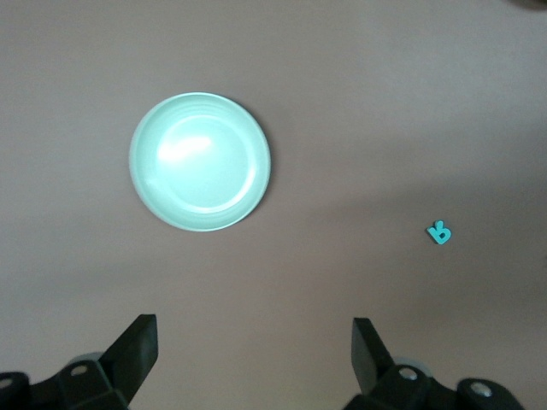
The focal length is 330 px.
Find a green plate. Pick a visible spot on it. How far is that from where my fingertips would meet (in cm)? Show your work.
Where the fingertips would meet: pixel (255, 333), depth ~ 16.4 cm
Green plate: pixel (201, 163), depth ~ 49.9 cm
Forward = object depth - fingertip depth = 49.9 - 16.4 = 33.5 cm
Right of the fingertips ~ -10.2 cm
Down from the fingertips ~ -13.0 cm
Straight-line distance = sqrt(forward**2 + right**2 + down**2) = sqrt(33.5**2 + (-10.2)**2 + (-13.0)**2) = 37.4 cm
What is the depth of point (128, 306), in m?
0.550
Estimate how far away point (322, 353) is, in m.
0.570
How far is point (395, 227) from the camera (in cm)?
52.6
